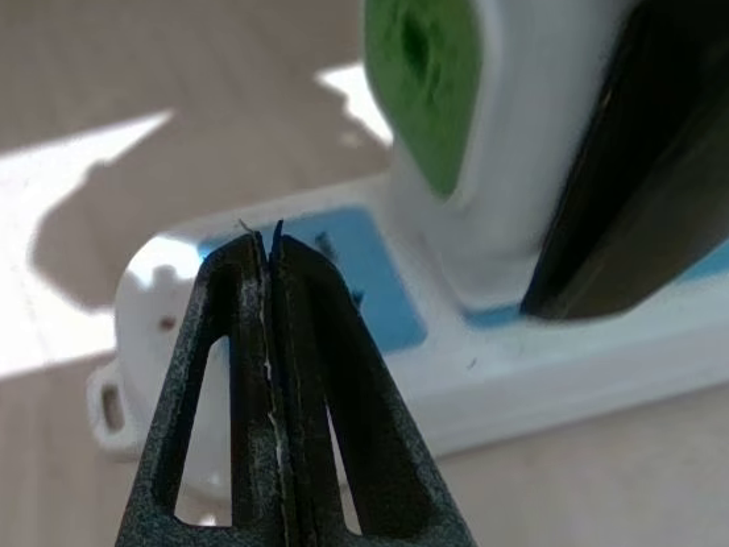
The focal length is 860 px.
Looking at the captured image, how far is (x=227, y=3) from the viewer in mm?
277

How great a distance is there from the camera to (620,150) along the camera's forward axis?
103 millimetres

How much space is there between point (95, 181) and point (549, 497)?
137 millimetres

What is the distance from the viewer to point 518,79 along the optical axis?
9.8 cm

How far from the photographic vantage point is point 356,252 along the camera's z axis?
0.151 meters

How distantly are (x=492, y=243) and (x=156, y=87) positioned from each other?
16.1 cm

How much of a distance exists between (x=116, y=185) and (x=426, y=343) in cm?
12.0

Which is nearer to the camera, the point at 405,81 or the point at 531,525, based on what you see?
the point at 405,81

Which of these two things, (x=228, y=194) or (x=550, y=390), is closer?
(x=550, y=390)

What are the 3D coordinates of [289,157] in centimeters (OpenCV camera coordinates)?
(-2.1, -3.1, 23.7)

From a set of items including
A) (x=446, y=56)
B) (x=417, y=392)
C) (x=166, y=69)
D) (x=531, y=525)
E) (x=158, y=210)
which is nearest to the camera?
(x=446, y=56)

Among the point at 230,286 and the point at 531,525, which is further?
the point at 531,525

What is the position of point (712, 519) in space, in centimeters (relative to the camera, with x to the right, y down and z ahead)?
(6.5, 4.8, 18.4)

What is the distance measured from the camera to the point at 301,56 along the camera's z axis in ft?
0.860

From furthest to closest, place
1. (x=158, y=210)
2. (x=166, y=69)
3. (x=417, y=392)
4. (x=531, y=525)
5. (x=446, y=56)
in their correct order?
(x=166, y=69) > (x=158, y=210) > (x=531, y=525) > (x=417, y=392) > (x=446, y=56)

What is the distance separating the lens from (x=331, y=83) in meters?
0.255

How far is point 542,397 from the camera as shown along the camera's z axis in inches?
6.18

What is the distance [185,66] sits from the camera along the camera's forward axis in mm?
258

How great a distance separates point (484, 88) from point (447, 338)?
0.173ft

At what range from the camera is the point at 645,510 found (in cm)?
18.4

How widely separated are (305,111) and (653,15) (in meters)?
0.163

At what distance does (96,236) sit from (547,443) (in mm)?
118

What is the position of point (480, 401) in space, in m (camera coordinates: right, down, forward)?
(0.018, 0.021, 0.149)
